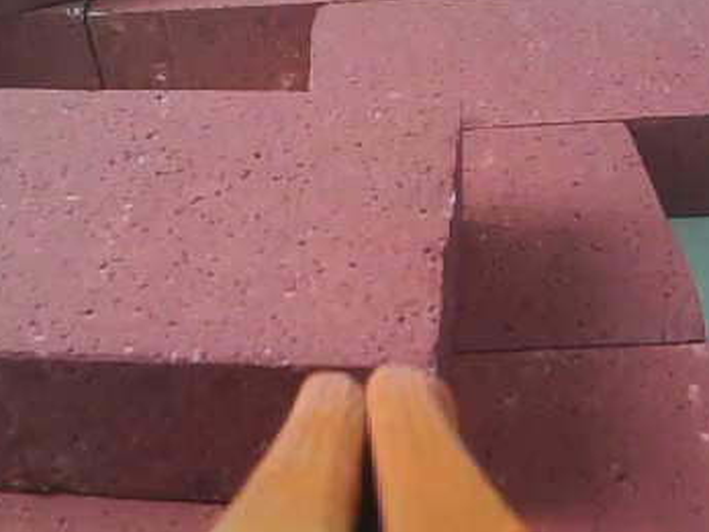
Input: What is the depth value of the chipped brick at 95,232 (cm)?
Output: 26.8 cm
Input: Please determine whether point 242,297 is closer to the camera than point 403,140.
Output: Yes
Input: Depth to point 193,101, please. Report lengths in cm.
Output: 31.6 cm
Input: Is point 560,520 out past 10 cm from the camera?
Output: Yes
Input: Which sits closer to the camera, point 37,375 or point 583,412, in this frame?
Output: Point 37,375
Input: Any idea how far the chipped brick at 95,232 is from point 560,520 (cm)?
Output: 13.9 cm
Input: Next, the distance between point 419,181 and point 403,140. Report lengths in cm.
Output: 2.1 cm
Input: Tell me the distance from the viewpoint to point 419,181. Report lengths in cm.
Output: 27.3 cm
